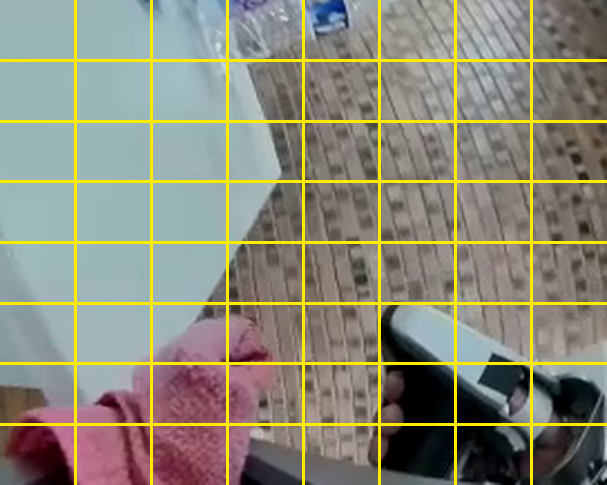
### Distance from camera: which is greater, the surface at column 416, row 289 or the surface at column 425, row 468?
The farther one is the surface at column 416, row 289.

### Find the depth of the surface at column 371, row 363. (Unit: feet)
The surface at column 371, row 363 sits about 4.1 feet away.

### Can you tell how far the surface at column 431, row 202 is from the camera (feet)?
It's 4.3 feet away.

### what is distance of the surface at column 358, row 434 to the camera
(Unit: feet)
Around 4.0 feet.

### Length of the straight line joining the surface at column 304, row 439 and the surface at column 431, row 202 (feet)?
It comes to 3.2 feet.

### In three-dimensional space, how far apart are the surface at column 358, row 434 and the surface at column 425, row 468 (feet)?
It comes to 3.8 feet.

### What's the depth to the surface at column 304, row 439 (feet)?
Roughly 4.0 feet from the viewpoint.

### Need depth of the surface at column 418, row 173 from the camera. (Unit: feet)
Roughly 4.3 feet from the viewpoint.

